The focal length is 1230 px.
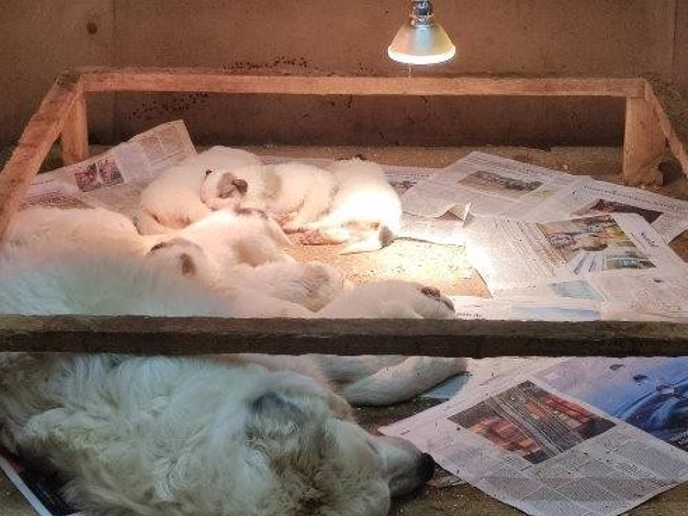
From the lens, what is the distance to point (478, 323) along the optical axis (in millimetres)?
2752

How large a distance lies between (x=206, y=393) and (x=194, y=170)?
5.42ft

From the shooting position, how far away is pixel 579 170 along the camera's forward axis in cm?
472

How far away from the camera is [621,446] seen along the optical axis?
3.02 meters

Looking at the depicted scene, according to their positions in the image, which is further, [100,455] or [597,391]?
[597,391]

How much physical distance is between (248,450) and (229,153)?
2062 mm

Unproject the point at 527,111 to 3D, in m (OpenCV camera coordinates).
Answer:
(0.73, -0.59, 4.91)

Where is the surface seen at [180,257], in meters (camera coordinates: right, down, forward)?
(-0.45, 0.00, 3.36)

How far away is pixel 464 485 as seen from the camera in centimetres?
291

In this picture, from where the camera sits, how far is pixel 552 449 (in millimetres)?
3008

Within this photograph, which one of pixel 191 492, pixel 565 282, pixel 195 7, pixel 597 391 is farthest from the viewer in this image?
pixel 195 7

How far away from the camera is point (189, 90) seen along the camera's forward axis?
175 inches

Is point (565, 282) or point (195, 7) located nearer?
point (565, 282)

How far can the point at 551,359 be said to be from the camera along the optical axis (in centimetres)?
340

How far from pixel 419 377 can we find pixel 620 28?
83.8 inches

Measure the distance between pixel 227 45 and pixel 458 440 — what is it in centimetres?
235

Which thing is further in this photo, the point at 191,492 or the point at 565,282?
the point at 565,282

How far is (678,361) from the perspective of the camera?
3378 mm

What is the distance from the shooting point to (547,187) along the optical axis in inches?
178

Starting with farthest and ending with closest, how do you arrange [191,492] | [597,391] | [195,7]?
[195,7]
[597,391]
[191,492]

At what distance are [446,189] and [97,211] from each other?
4.44 feet

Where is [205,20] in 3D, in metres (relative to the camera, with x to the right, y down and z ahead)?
(-0.54, -0.93, 4.83)

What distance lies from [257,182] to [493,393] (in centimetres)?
130
